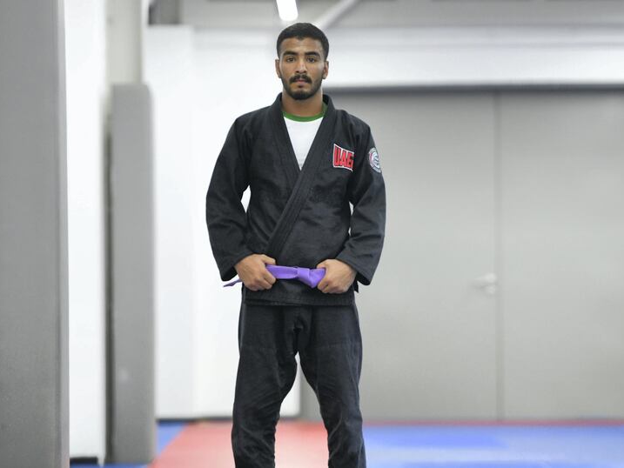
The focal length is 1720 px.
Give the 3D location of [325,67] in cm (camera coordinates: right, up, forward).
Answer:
(4, 45, 464)

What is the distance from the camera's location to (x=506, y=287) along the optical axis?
1140 centimetres

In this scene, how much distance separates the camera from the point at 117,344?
8.09m

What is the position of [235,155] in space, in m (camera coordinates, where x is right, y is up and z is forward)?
(-0.21, 0.21, 4.66)

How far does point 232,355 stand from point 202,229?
842 millimetres

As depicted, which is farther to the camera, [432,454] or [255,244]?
[432,454]

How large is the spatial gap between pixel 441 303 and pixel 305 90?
22.7 ft

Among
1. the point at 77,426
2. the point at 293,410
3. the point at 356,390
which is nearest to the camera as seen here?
the point at 356,390

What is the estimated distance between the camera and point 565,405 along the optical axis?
37.2ft

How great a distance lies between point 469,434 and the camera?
10.1 metres

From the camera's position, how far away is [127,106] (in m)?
8.04

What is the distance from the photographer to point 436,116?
1145 centimetres

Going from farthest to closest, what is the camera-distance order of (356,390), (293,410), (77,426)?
(293,410), (77,426), (356,390)

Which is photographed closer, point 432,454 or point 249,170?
point 249,170

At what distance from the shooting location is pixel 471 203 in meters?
11.4

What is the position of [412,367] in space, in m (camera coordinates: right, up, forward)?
(0.66, -0.88, 11.36)

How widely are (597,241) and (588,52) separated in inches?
49.6

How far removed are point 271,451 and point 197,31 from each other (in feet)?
23.2

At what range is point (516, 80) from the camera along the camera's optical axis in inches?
438

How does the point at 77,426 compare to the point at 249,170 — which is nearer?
the point at 249,170

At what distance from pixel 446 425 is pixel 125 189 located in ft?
11.6

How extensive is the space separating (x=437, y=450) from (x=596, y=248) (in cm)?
296

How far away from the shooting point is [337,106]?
11478mm
